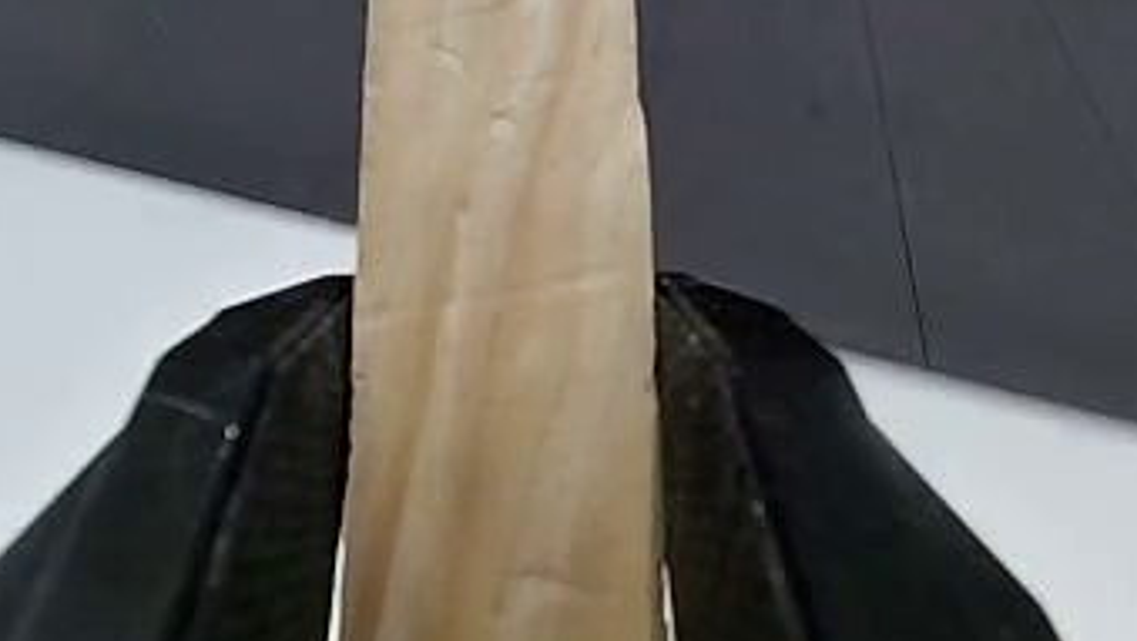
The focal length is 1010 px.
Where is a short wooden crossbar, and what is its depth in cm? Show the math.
Position in the image: (491, 380)
Opposite edges: (357, 303), (652, 303)
Size in pixels = 652 - 357 = 295 px
True size ≈ 2.7 cm
Distance from the camera = focal length × true size / size in pixels = 1010 × 2.7 / 295 = 9.2 cm
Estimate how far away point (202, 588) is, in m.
0.06
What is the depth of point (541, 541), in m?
0.09
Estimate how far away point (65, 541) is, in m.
0.06
